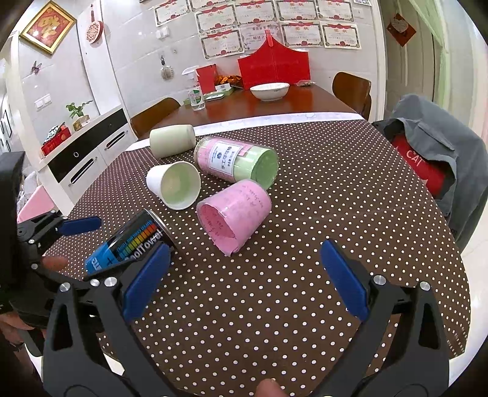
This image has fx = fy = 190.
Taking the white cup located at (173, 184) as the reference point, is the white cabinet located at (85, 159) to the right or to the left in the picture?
Left.
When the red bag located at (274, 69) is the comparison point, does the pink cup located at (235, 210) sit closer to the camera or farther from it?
Closer.
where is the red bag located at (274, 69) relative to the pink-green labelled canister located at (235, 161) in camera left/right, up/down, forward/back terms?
Right 18.4 cm / up 64.9 cm / forward 65.5 cm.
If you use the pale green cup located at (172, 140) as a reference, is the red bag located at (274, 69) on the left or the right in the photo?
Right.
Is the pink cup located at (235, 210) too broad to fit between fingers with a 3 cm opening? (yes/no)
Yes.
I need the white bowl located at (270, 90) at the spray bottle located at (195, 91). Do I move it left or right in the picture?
Left.
